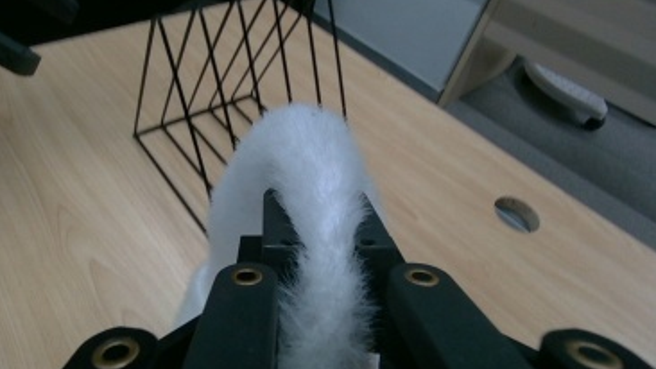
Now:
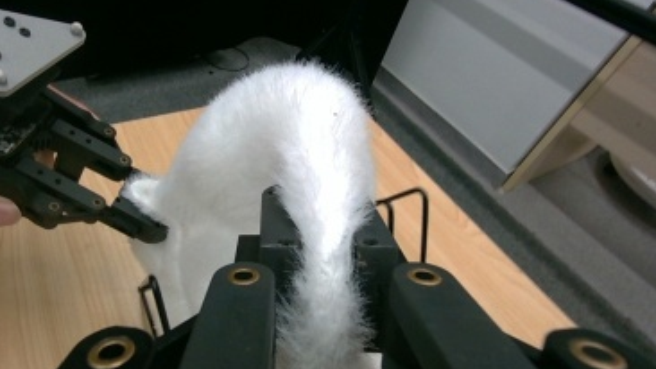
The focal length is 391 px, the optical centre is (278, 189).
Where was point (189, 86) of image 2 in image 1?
hidden
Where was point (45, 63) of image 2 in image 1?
out of view
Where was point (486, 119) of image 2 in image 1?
[414, 45]
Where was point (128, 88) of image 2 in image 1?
hidden
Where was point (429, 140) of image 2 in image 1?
hidden
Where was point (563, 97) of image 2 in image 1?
[473, 11]
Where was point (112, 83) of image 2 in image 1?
hidden
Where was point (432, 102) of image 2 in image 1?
[366, 40]
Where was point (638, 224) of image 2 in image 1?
[552, 121]
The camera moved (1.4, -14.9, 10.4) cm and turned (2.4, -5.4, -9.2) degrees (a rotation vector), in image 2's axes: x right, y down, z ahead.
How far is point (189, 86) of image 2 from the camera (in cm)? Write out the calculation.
In image 1: hidden, so can't triangulate
Depth by eye ≈ 154.4 cm
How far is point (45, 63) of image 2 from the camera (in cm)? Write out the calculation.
In image 1: out of view, so can't triangulate
Depth by eye ≈ 17.5 cm
